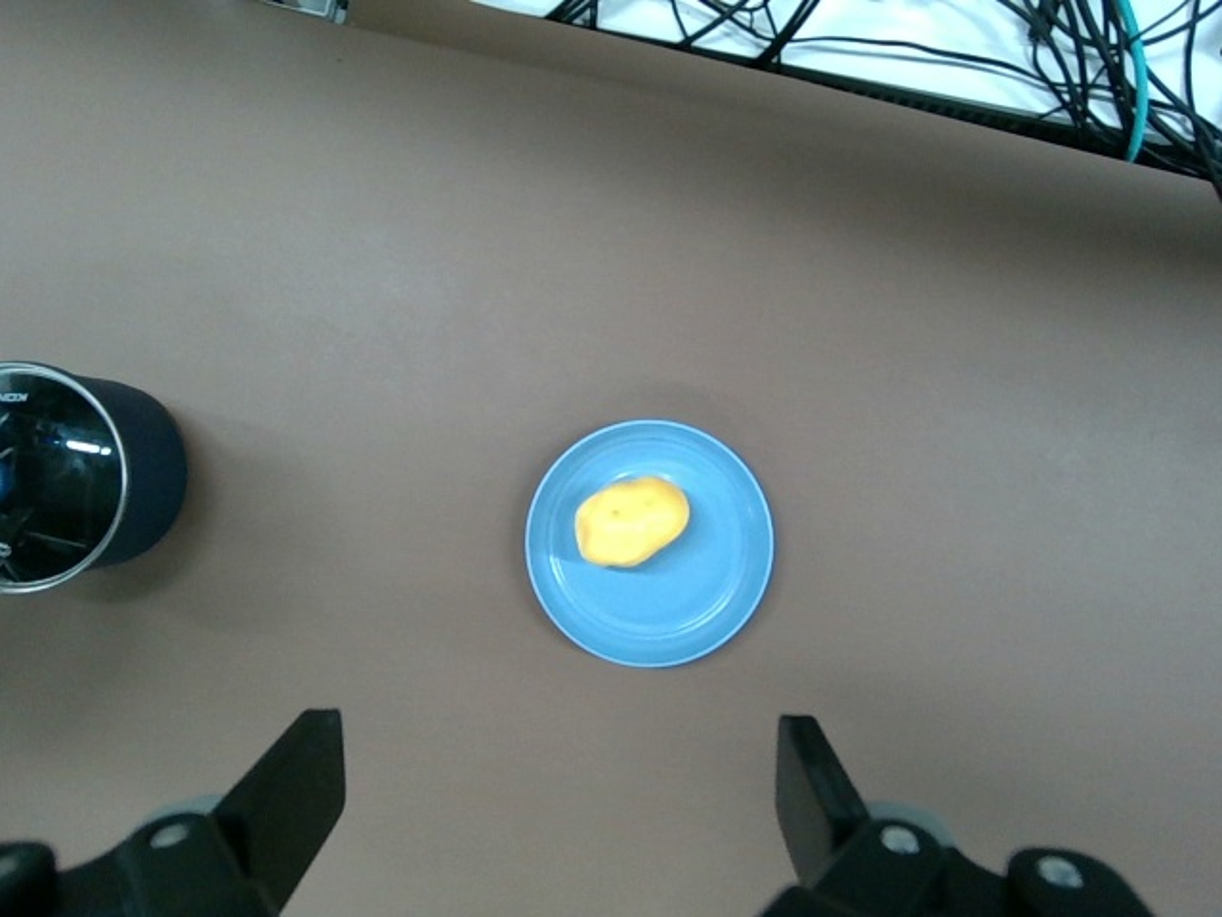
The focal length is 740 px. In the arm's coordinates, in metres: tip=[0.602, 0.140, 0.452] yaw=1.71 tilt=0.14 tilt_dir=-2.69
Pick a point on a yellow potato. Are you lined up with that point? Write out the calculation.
Yellow potato: pixel (631, 520)
Spot straight below the gripper: (621, 550)
Offset right in the image ≈ 0.008 m
Offset up in the image ≈ 0.023 m
Image right, in the arm's axes = (cos(yaw), sin(yaw)) = (cos(1.71), sin(1.71)) = (-0.139, 0.990)
Image up, in the arm's axes = (-sin(yaw), cos(yaw)) = (-0.990, -0.139)
Move = offset right * image right + offset up * image up = 0.008 * (-0.139, 0.990) + 0.023 * (-0.990, -0.139) = (-0.024, 0.005) m
Goal = tip + move = (0.602, 0.140) + (-0.024, 0.005) = (0.578, 0.145) m
Length of the move = sqrt((-0.024)^2 + 0.005^2) = 0.025 m
Lined up (within 0.02 m)? 0.025 >= 0.02, so no
